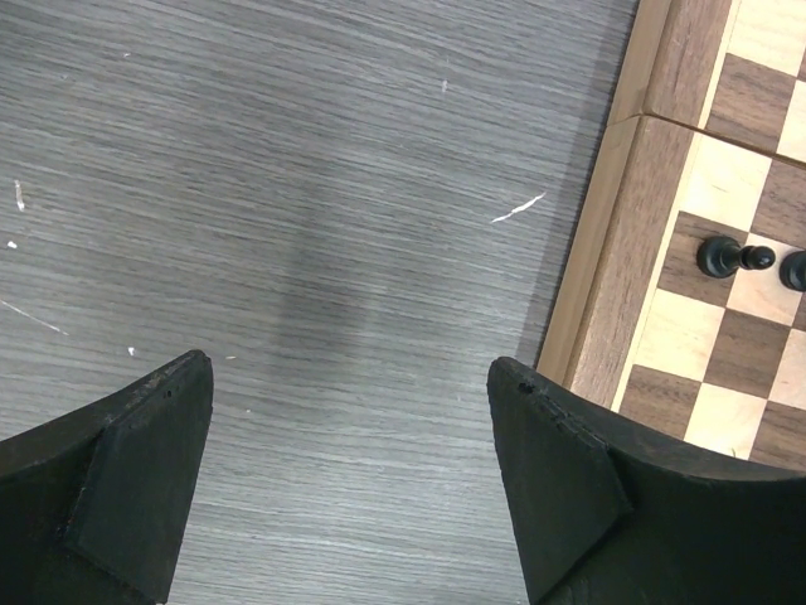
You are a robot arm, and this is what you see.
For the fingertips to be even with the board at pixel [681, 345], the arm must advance 3.7 cm.
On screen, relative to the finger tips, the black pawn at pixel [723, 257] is higher.
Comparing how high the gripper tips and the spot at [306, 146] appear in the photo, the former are lower.
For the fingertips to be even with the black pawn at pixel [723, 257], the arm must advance 5.7 cm.
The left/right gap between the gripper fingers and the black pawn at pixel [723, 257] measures 13.6 cm right.
